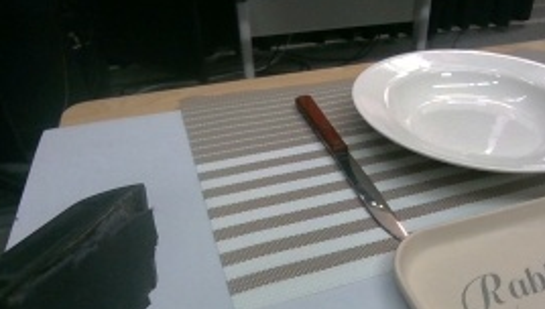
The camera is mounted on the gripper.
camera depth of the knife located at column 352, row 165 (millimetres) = 331
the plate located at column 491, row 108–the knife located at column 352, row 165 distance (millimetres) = 158
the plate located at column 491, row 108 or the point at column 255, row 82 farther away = point at column 255, row 82
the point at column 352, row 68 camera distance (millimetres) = 553
